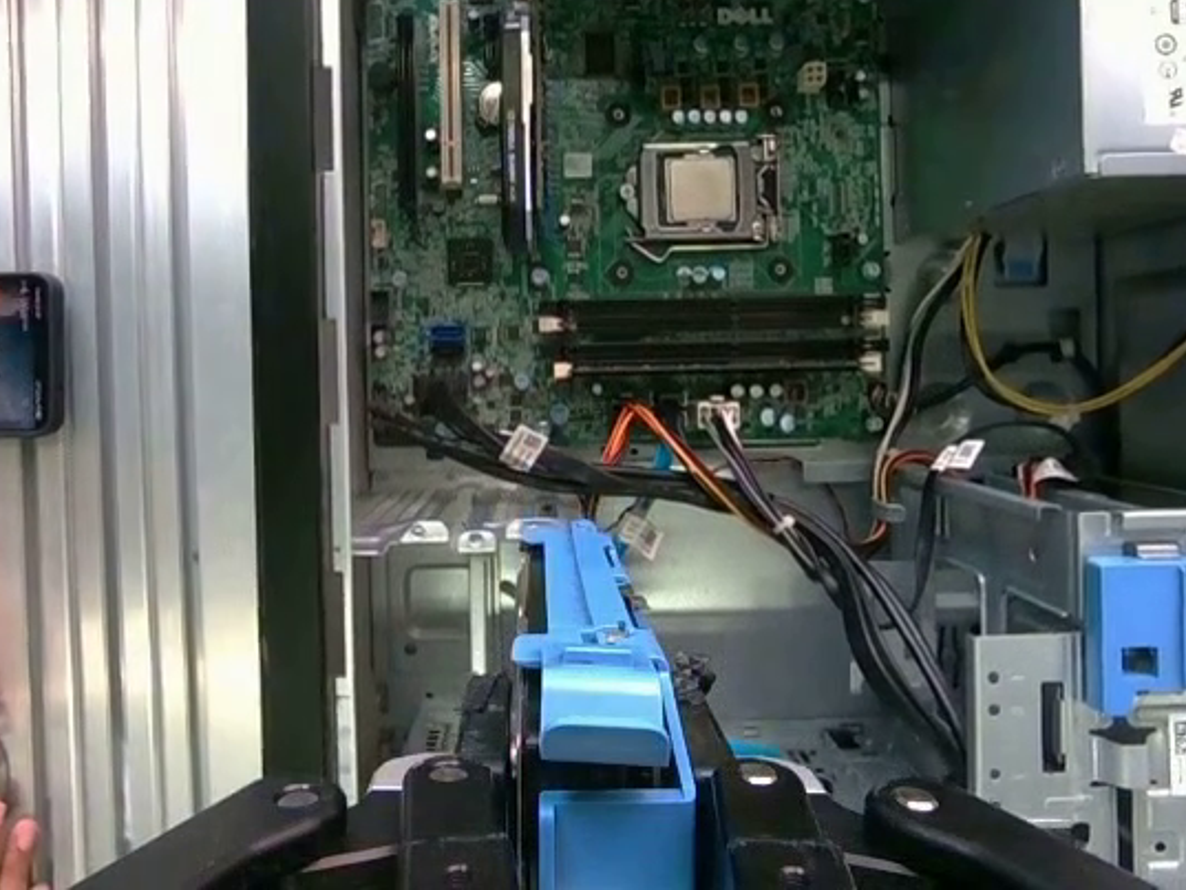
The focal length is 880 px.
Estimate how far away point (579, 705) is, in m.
0.121
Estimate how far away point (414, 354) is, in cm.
41.0
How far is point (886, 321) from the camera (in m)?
0.392
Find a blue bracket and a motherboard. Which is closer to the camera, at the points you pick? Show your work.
Blue bracket: at (608, 685), depth: about 12.5 cm
Motherboard: at (623, 144), depth: about 41.1 cm
Compare the depths: 12.5 < 41.1
Closer to the camera: blue bracket
